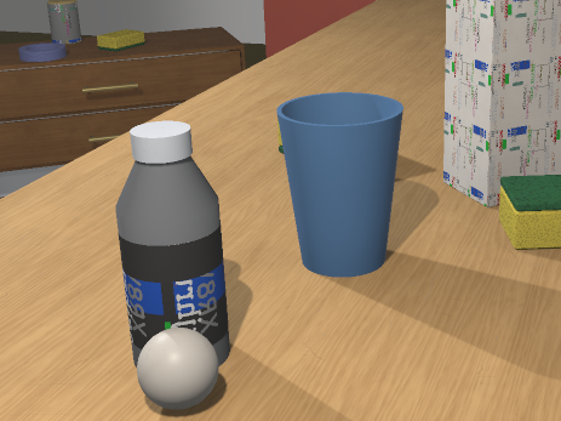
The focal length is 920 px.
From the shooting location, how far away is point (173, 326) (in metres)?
0.477

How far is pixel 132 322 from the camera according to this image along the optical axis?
0.490 m

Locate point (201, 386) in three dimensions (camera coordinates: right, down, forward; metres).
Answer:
(-0.038, 0.084, 0.447)

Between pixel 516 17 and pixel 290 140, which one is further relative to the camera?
pixel 516 17

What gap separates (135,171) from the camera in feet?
1.527

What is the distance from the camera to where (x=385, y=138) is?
0.557 metres

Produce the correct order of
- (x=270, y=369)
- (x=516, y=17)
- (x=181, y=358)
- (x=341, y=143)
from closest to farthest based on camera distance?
(x=181, y=358) < (x=270, y=369) < (x=341, y=143) < (x=516, y=17)

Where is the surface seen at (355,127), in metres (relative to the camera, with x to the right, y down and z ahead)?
(0.045, -0.049, 0.543)

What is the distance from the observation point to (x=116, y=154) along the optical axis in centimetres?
85.5

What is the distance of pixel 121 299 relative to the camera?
22.85 inches

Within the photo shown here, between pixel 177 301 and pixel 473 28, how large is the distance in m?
0.326

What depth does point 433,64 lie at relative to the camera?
114.5cm

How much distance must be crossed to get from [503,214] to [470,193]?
0.214ft

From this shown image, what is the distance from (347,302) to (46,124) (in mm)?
1828

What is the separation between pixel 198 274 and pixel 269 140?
41.8 cm

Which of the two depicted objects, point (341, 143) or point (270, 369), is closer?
point (270, 369)

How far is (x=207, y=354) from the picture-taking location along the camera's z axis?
451mm
